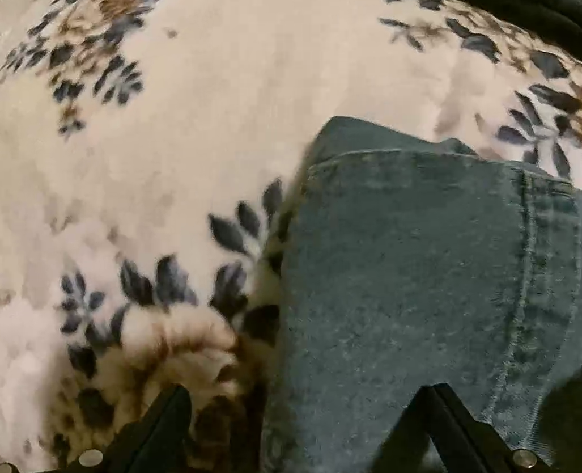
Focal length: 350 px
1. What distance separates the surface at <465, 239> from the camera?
roughly 11.1 centimeters
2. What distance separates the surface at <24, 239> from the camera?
roughly 16.1 centimeters
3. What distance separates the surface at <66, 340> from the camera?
roughly 15.1 centimeters
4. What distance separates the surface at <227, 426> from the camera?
roughly 14.1 centimeters
